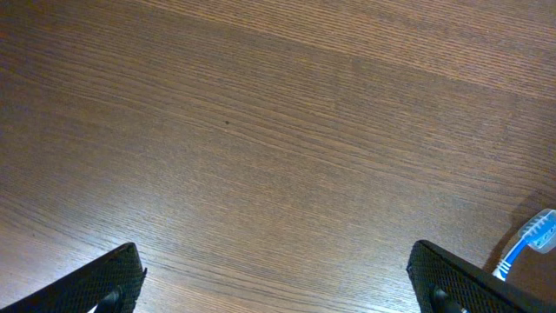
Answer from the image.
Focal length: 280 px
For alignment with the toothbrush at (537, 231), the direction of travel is right.
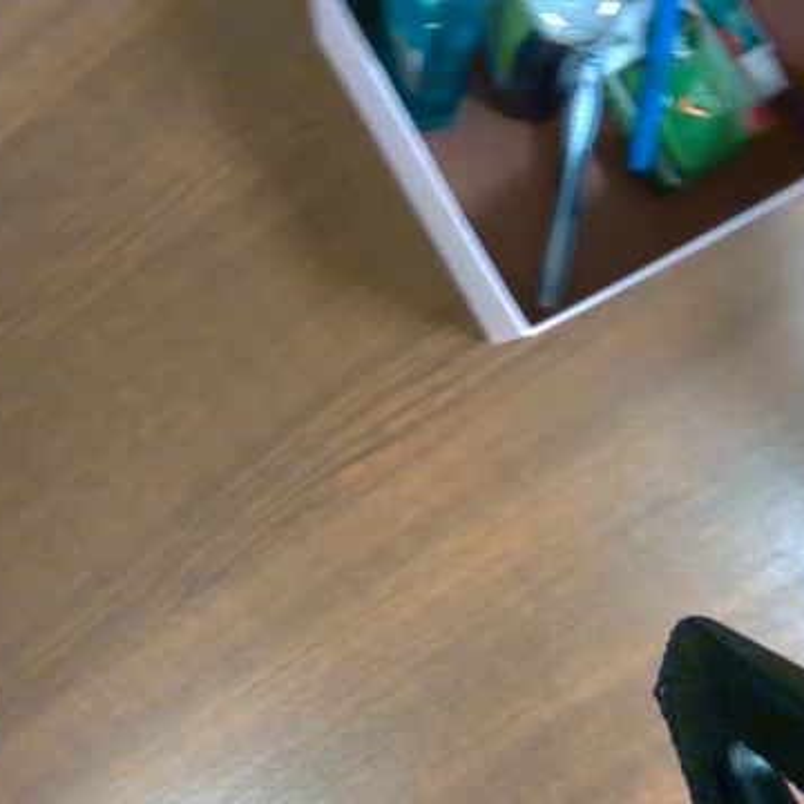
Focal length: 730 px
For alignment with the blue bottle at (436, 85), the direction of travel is right.
